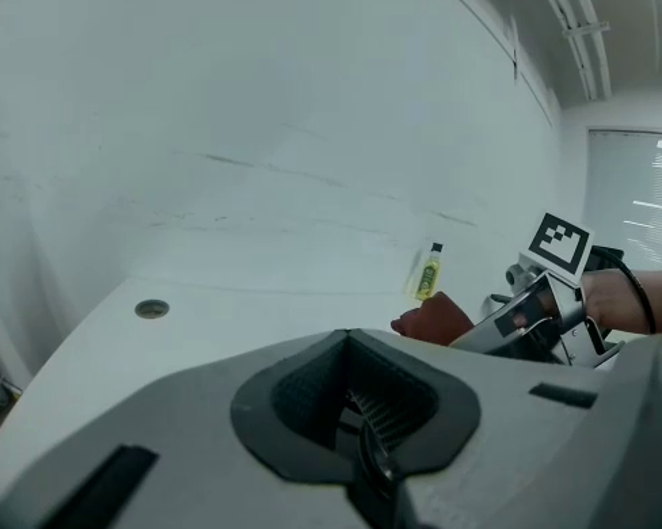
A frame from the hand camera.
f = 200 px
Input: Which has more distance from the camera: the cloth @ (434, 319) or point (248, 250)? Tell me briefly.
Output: Point (248, 250), by depth.
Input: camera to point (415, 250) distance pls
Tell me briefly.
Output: 26.8 inches or so.
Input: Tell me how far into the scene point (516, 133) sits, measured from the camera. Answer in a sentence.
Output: It's 28.6 inches away.
